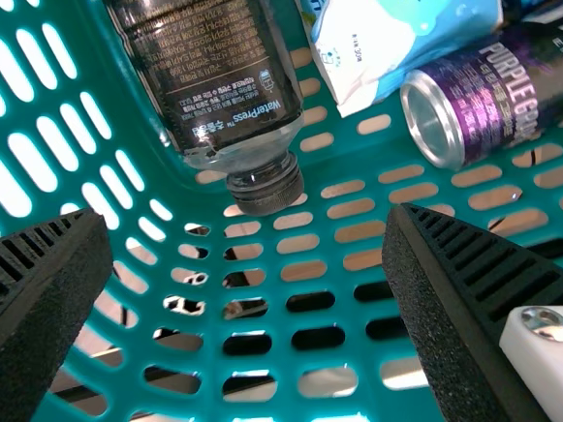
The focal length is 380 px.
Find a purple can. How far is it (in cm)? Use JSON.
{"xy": [497, 93], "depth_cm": 16.9}
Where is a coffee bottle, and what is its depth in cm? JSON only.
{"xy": [204, 64], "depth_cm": 14.8}
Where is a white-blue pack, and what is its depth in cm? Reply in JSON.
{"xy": [418, 16], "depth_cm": 16.8}
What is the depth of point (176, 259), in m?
0.20
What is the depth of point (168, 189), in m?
0.23
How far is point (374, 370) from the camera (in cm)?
13.7
